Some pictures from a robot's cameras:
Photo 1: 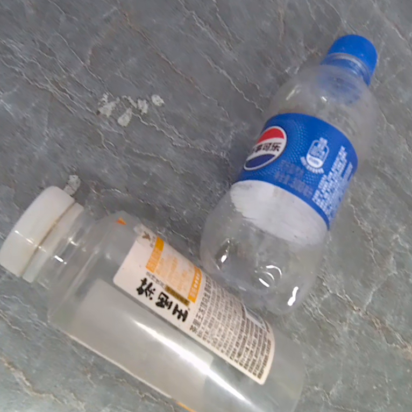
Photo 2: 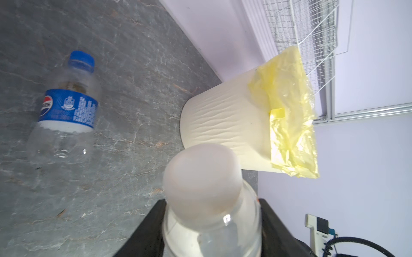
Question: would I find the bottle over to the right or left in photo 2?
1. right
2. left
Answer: 2.

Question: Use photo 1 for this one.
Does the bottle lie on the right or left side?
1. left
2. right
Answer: 1.

